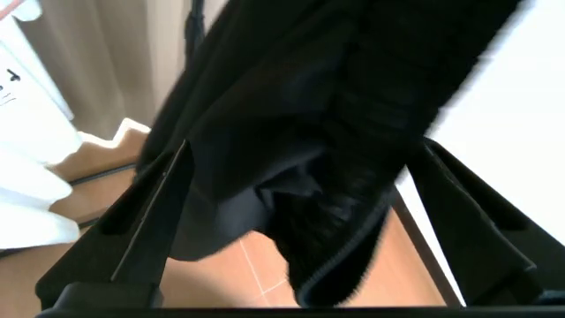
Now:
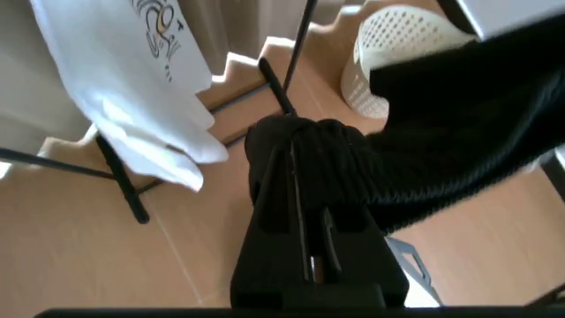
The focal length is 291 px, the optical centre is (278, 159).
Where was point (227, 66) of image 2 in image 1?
[120, 132]
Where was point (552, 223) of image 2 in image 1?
out of view
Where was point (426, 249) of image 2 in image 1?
out of view
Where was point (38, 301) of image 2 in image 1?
out of view
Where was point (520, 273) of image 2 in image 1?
out of view
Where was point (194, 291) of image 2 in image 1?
out of view
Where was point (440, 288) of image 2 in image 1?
out of view
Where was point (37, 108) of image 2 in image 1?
out of view
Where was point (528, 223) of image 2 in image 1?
out of view
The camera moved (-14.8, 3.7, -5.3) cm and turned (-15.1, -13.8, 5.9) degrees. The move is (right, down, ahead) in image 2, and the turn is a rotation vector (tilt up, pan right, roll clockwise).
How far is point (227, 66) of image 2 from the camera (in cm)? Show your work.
In image 1: (120, 132)
Lens distortion: small
Corrected for the turn = (120, 132) rotated by (15.1, 13.8, -5.9) degrees = (191, 70)
Shift in x = 191 - 227 = -36 px
Pixels from centre = 191 - 278 = -87 px
Depth = (focal length · move right - pixels from centre · move ahead) / shift = (291 · (-14.8) - (-87) · (-5.3)) / (-36) = (-4306.8 - 461.1) / (-36) = -4767.9 / (-36) = 132.4 cm
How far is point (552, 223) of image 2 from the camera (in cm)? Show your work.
In image 1: out of view, so can't triangulate
Depth by eye ≈ 133.2 cm
